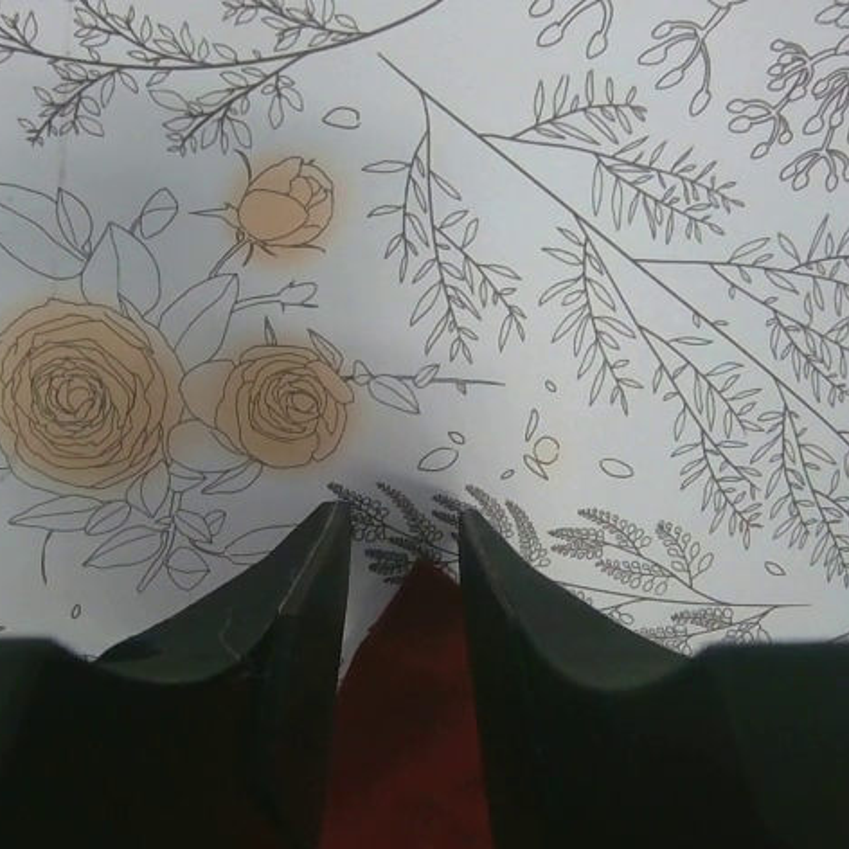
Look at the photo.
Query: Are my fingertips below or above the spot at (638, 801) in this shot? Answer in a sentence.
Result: In the shot, the fingertips are above the spot at (638, 801).
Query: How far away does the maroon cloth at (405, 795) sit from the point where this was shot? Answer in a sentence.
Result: The camera is 15.8 cm from the maroon cloth.
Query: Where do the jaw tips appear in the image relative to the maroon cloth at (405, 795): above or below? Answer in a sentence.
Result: In the image, the jaw tips are above the maroon cloth at (405, 795).
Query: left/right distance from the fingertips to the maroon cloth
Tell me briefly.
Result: For the maroon cloth: 0.2 cm right.
